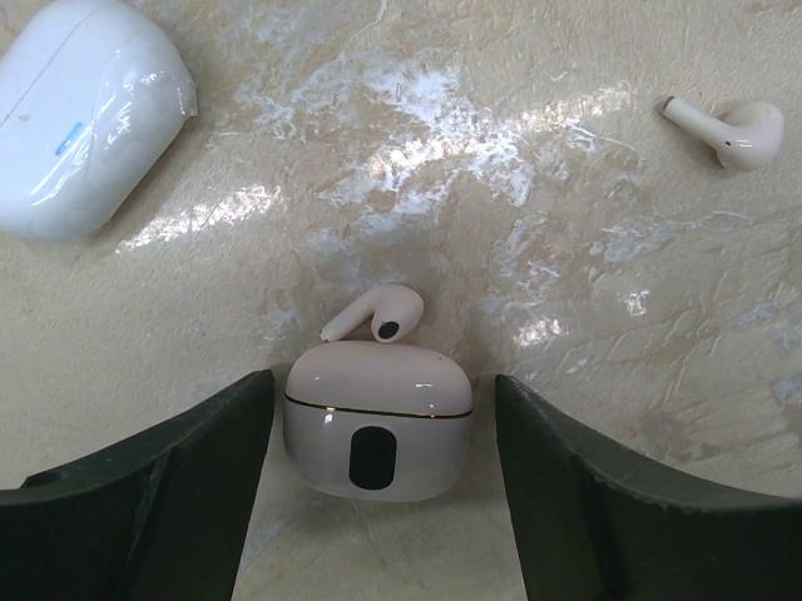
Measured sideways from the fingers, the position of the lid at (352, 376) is 0.3 inches to the left.
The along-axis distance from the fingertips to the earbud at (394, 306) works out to 0.3 inches.
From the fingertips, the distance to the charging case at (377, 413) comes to 0.8 inches.
